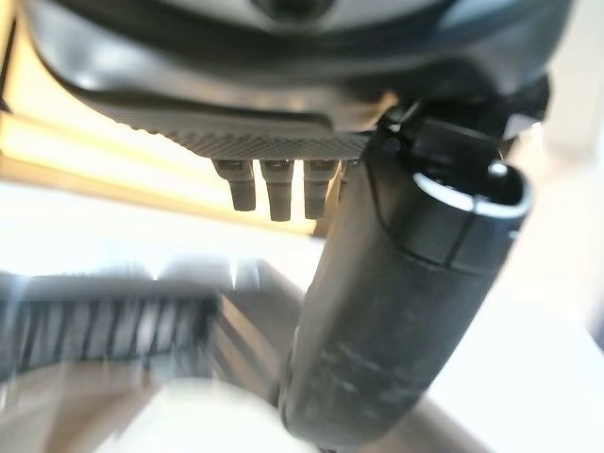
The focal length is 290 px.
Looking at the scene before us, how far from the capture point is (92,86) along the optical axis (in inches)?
2.01

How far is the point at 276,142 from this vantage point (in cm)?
6.9

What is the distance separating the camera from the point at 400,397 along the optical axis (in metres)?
0.071

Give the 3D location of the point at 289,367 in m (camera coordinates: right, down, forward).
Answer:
(-0.008, 0.041, 0.090)

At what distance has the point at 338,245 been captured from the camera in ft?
0.206

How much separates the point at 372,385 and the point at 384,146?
0.055m

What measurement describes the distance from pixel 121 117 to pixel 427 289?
0.228ft

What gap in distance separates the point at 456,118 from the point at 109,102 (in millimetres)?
65

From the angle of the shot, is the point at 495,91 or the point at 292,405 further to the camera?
the point at 292,405

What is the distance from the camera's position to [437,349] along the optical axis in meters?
0.061

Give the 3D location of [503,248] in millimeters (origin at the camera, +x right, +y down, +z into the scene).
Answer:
(33, 2, 49)

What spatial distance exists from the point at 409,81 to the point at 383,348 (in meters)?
0.053

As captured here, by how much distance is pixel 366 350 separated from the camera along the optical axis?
0.065 meters

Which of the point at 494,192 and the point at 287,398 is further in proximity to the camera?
the point at 287,398

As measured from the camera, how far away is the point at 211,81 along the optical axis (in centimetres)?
4.8

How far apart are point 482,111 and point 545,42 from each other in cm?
1.3

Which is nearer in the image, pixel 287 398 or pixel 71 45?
pixel 71 45

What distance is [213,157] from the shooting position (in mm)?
82

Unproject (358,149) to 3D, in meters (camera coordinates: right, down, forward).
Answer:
(0.011, -0.022, 0.072)

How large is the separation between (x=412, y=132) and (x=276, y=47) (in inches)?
1.06

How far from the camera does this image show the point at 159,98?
53 mm
